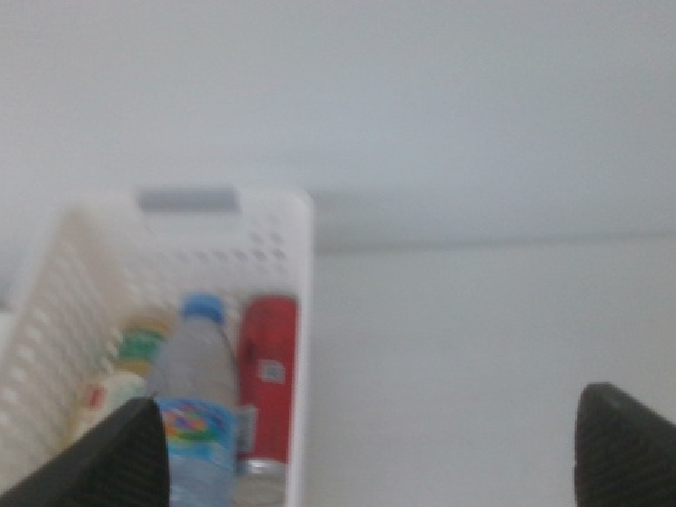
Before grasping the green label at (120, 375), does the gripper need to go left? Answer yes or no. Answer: yes
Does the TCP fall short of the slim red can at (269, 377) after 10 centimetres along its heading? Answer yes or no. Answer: yes
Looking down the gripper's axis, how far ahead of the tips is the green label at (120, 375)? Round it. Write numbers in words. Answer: thirty-five centimetres
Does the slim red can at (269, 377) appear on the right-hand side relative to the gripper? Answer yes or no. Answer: no
